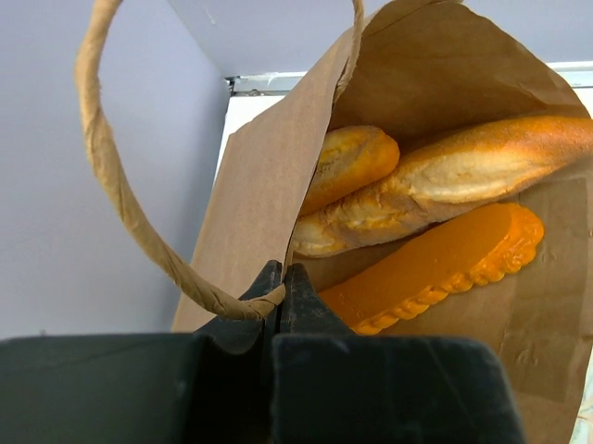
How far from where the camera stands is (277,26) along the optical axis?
45.4cm

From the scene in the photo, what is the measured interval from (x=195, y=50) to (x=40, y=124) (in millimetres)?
251

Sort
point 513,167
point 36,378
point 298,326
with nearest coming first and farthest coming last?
1. point 36,378
2. point 298,326
3. point 513,167

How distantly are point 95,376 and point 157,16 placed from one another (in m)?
0.495

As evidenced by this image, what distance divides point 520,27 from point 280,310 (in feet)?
1.531

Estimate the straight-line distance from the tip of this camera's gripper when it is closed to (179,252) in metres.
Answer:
0.389

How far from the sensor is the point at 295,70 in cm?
53.3

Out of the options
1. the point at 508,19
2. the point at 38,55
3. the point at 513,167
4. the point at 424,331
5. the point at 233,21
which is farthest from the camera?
the point at 233,21

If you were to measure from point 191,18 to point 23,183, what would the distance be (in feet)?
0.945

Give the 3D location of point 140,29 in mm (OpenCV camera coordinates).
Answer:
(-179, -223, 404)

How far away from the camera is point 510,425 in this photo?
2.9 centimetres

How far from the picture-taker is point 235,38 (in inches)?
18.94

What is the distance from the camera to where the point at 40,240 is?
32.5 centimetres

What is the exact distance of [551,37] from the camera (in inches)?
16.13

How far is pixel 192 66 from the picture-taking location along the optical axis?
491 mm

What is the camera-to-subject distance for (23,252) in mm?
312

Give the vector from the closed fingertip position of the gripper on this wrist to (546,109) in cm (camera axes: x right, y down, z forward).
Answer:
(14.5, -8.3, 5.3)

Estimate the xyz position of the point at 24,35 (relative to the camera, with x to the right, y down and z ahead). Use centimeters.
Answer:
(-22.5, -15.7, 29.5)

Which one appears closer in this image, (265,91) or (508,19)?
(508,19)

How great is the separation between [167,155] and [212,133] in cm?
9.8

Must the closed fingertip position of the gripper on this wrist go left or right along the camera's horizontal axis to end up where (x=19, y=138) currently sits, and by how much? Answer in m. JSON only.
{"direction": "left", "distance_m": 0.227}

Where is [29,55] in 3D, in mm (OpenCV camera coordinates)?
(-226, -143, 300)

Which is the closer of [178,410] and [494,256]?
[178,410]

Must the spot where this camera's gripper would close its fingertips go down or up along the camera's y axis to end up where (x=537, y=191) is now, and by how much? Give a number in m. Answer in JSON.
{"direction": "up", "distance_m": 0.040}

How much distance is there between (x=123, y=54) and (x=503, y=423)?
1.510 ft

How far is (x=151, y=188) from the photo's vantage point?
0.445m
